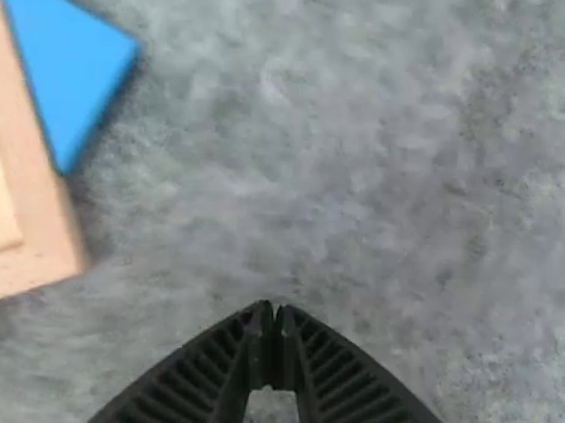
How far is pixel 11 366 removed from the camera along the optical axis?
12.6cm

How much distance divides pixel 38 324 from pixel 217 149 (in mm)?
59

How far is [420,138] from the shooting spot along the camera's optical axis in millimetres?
144

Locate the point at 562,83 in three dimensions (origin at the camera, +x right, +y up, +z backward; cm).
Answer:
(7.8, 3.6, -15.2)

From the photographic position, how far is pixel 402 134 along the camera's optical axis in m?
0.143

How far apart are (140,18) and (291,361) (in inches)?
3.52

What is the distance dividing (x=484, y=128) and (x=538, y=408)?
7.8 cm

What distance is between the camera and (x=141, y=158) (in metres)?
0.133

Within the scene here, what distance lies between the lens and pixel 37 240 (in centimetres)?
12.2

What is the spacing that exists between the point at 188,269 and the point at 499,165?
8.8 cm

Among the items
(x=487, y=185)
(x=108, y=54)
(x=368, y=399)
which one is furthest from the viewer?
(x=487, y=185)

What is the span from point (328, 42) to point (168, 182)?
0.054 metres

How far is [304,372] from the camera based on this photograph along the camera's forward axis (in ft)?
0.342

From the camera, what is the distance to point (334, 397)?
0.096 m

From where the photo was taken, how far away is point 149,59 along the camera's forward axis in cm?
13.4

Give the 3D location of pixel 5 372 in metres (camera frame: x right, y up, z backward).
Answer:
(-0.064, -0.037, -0.126)

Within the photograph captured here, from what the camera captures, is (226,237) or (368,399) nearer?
(368,399)

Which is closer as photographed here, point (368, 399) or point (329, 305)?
point (368, 399)

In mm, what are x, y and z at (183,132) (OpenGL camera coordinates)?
(-24, 20, -135)

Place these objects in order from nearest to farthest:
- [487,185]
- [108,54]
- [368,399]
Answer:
[368,399], [108,54], [487,185]

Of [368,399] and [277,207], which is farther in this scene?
[277,207]

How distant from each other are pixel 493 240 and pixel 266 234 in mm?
62

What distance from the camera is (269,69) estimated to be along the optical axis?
0.138 metres
